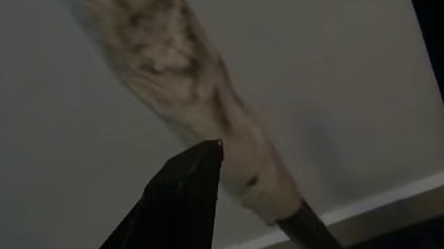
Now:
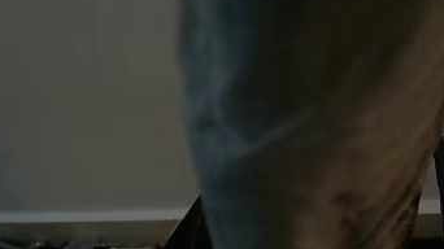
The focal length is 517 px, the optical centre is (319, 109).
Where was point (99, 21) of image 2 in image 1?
[104, 96]
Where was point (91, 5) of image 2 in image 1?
[95, 85]
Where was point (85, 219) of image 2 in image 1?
out of view
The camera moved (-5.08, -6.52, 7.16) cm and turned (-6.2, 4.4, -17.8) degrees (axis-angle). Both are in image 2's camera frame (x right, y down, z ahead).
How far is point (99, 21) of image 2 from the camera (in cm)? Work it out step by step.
Match in image 1: (104, 96)
Lens distortion: small
Corrected for the turn = (104, 96) rotated by (6.2, -4.4, 17.8) degrees = (77, -36)
Parallax in y = -36 - 21 = -57 px
Pixels from centre = -36 - 109 = -145 px
Depth = (focal length * move down - pixels from centre * move ahead) / parallax = (517 * (-6.52) - (-145) * 7.16) / (-57) = (-3370.84 - (-1038.2)) / (-57) = -2332.64 / (-57) = 40.9 cm
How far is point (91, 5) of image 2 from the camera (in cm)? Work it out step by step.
Match in image 1: (95, 85)
Lens distortion: small
Corrected for the turn = (95, 85) rotated by (6.2, -4.4, 17.8) degrees = (70, -51)
Parallax in y = -51 - 5 = -56 px
Pixels from centre = -51 - 109 = -160 px
Depth = (focal length * move down - pixels from centre * move ahead) / parallax = (517 * (-6.52) - (-160) * 7.16) / (-56) = (-3370.84 - (-1145.6)) / (-56) = -2225.24 / (-56) = 39.7 cm
